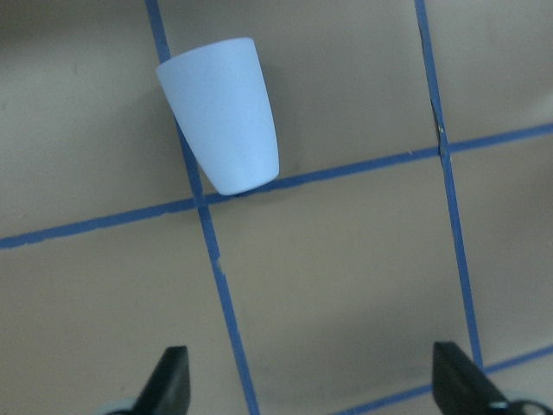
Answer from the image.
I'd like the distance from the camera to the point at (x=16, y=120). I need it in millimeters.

~327 mm.

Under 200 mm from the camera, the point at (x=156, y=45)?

No.

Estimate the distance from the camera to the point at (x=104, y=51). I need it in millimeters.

~334 mm.

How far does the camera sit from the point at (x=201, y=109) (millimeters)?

~285 mm.

